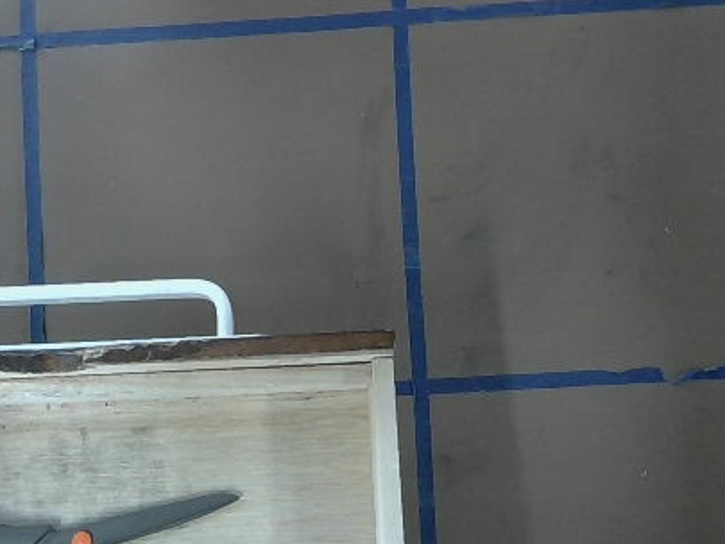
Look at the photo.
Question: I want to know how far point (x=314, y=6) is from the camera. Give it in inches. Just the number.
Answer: 21.4

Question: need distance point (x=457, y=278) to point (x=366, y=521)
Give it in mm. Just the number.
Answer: 182

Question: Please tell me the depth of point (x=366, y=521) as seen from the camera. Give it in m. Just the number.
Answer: 0.415

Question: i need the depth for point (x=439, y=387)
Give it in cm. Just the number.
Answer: 53.1

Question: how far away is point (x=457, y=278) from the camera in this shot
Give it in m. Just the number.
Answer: 0.536

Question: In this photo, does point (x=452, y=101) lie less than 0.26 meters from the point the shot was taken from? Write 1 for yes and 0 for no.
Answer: 0

